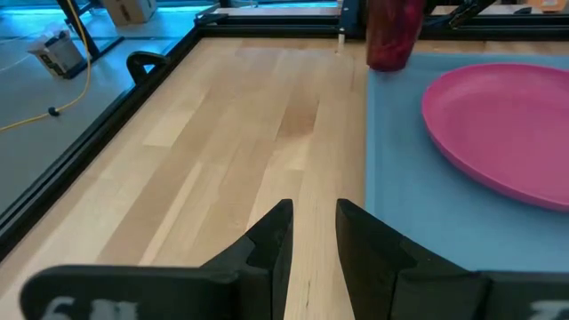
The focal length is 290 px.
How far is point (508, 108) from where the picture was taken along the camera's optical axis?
38.2 centimetres

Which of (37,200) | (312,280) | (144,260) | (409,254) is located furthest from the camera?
(37,200)

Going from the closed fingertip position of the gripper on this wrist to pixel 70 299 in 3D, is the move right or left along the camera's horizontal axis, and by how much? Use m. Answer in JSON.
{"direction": "left", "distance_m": 0.038}

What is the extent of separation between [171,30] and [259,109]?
3.218 metres

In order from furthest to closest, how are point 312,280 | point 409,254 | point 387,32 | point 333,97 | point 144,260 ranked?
point 333,97
point 387,32
point 144,260
point 312,280
point 409,254

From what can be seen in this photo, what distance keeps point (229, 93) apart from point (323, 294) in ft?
1.142

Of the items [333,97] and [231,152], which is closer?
[231,152]

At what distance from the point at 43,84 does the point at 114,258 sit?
9.935 feet

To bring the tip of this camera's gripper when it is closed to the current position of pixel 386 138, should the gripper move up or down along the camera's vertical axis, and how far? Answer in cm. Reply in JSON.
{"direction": "up", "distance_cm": 5.1}

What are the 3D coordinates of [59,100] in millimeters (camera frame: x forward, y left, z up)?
(2280, 1827, 505)

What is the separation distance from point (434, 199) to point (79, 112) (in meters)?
2.552

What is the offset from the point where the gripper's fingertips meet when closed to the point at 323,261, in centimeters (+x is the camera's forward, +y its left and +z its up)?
(16.1, -2.4, -7.4)

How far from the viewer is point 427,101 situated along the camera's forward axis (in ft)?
1.256

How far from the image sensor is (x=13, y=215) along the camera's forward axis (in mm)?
311

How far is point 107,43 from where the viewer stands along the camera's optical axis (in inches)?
118.49

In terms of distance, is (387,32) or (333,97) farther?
(333,97)

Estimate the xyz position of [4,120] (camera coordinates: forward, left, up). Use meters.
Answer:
(2.144, 2.129, 0.321)

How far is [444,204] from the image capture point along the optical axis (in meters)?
0.302

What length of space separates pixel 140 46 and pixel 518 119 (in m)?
3.266

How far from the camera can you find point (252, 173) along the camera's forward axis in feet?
1.157

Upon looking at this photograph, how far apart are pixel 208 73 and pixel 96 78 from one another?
8.362 feet

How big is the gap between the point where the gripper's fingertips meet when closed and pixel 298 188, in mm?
223

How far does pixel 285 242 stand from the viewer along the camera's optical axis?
7.8 centimetres

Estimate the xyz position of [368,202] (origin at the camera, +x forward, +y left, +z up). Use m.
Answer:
(0.294, -0.083, -0.040)

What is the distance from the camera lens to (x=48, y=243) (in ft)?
1.010

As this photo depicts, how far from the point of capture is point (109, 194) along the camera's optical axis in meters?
0.349

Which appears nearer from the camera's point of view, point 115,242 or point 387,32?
point 115,242
